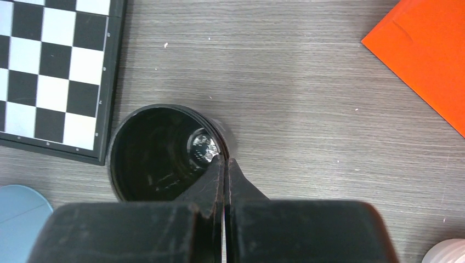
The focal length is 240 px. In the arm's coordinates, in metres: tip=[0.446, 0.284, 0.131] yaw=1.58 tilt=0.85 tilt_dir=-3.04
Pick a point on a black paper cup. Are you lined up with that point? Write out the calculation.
Black paper cup: at (168, 141)
Spot straight below the gripper: (237, 148)
Offset right in the picture ≈ -0.051 m
Offset up in the picture ≈ 0.011 m
Picture right, in the arm's axes = (cos(yaw), sin(yaw)) = (cos(1.58), sin(1.58)) = (-0.009, 1.000)
Picture up, in the arm's axes = (-sin(yaw), cos(yaw)) = (-1.000, -0.009)
Move = offset right × picture right + offset up × picture up = -0.051 × (-0.009, 1.000) + 0.011 × (-1.000, -0.009) = (-0.011, -0.051) m
Goal = tip + move = (0.446, 0.284) + (-0.011, -0.051) = (0.435, 0.233) m
Distance to move = √((-0.011)² + (-0.051)²) = 0.052 m
Lined up (within 0.02 m)? 0.052 ≥ 0.02, so no
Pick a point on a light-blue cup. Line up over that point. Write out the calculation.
Light-blue cup: at (26, 210)
Spot straight below the gripper: (237, 148)
Offset right in the picture ≈ -0.236 m
Offset up in the picture ≈ -0.070 m
Picture right, in the arm's axes = (cos(yaw), sin(yaw)) = (cos(1.58), sin(1.58)) = (-0.009, 1.000)
Picture up, in the arm's axes = (-sin(yaw), cos(yaw)) = (-1.000, -0.009)
Move = offset right × picture right + offset up × picture up = -0.236 × (-0.009, 1.000) + (-0.070) × (-1.000, -0.009) = (0.072, -0.235) m
Goal = tip + move = (0.446, 0.284) + (0.072, -0.235) = (0.518, 0.049) m
Distance to move = √(0.072² + (-0.235)²) = 0.246 m
Lined up before the move (within 0.02 m)? 0.246 ≥ 0.02, so no
